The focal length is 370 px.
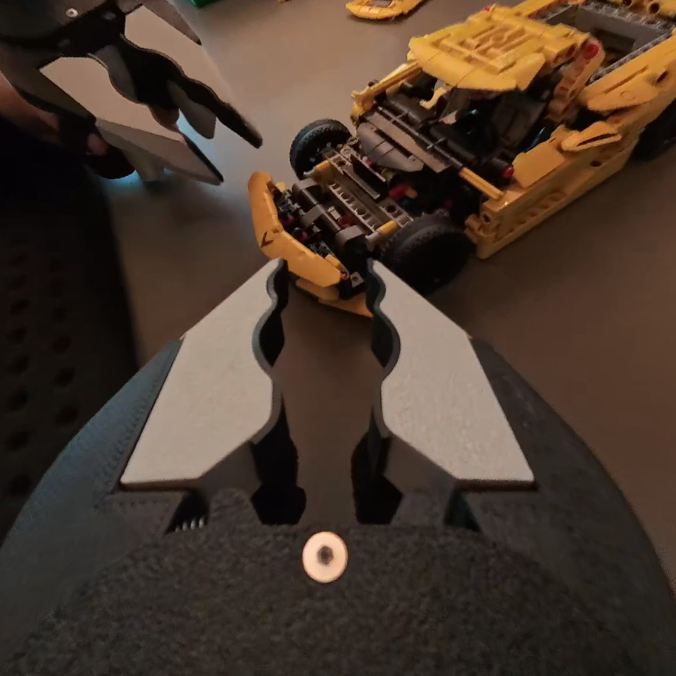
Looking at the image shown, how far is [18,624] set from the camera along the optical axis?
0.05 m

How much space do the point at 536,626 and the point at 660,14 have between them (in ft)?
0.98

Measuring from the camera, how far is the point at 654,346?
0.16 metres

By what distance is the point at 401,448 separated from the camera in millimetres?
71

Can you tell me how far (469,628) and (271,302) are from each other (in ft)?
0.27

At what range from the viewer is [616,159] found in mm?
186

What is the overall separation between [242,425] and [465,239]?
134 mm

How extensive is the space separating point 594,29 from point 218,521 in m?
0.31

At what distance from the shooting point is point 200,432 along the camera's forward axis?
0.238 feet

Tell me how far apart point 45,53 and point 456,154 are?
8.50 inches

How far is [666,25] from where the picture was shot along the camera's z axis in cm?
18.3

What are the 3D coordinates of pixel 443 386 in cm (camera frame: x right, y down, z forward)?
(2.3, 1.0, 8.2)

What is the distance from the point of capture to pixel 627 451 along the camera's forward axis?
0.15 m

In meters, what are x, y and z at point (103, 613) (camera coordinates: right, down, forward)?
(-0.028, 0.033, 0.048)

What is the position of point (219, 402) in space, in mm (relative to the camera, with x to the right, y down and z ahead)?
(-25, 13, 78)

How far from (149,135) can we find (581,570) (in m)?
0.22

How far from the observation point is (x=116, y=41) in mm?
198

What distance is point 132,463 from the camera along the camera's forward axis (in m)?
0.07
